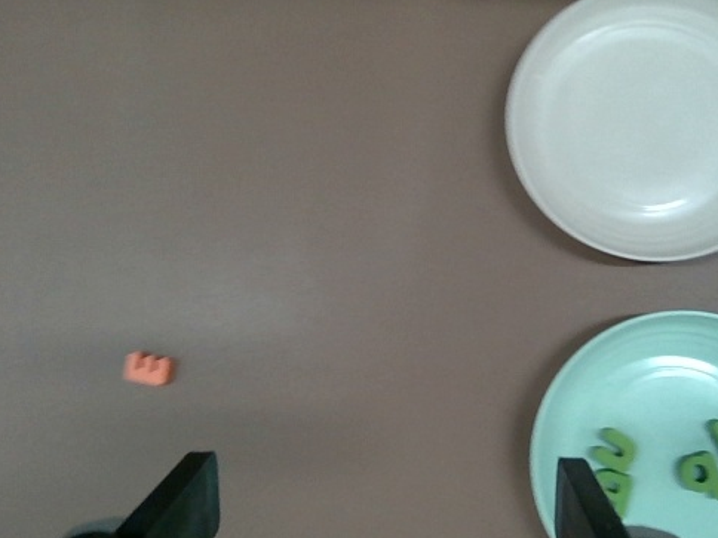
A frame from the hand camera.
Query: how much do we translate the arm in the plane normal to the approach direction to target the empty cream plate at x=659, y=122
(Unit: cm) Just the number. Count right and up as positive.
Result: 17.8, 14.4
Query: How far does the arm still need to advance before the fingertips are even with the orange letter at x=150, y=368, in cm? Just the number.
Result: 26.0
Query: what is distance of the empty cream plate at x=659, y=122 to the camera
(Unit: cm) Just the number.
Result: 41.1
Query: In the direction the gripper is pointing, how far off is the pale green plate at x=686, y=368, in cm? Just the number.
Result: 22.5
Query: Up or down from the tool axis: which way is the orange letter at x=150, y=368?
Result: down
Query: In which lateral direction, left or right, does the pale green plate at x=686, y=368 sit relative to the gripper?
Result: right
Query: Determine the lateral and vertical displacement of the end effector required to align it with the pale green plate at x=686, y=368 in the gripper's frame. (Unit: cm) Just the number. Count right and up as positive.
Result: 18.8, -2.7
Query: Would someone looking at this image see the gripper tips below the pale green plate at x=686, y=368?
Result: yes
